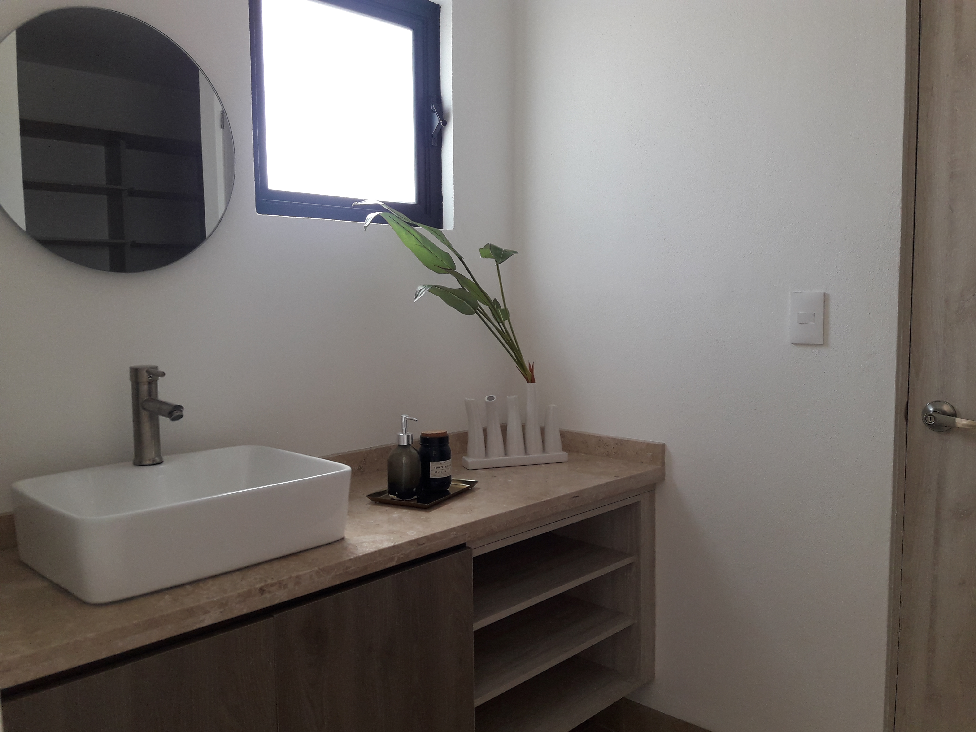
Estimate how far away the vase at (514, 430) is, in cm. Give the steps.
Opposite edges: (513, 395), (515, 456)
Actual size: about 16.4 cm
Size in pixels = sqrt((515 - 513)^2 + (456 - 395)^2) = 61 px
Focal length: about 790 px
Distance from the camera = focal length * actual size / size in pixels = 790 * 16.4 / 61 = 212.4 cm
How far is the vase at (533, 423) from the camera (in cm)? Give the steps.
Opposite edges: (529, 383), (535, 454)
Actual size: about 19.5 cm
Size in pixels = sqrt((535 - 529)^2 + (454 - 383)^2) = 71 px
Distance from the camera = focal length * actual size / size in pixels = 790 * 19.5 / 71 = 217.0 cm
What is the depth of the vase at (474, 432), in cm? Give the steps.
Opposite edges: (472, 399), (476, 459)
Actual size: about 16.1 cm
Size in pixels = sqrt((476 - 472)^2 + (459 - 399)^2) = 60 px
Distance from the camera = focal length * actual size / size in pixels = 790 * 16.1 / 60 = 212.0 cm
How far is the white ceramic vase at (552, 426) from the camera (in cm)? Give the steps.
Opposite edges: (553, 405), (553, 453)
Actual size: about 13.4 cm
Size in pixels = 453 - 405 = 48 px
Distance from the camera = focal length * actual size / size in pixels = 790 * 13.4 / 48 = 220.5 cm
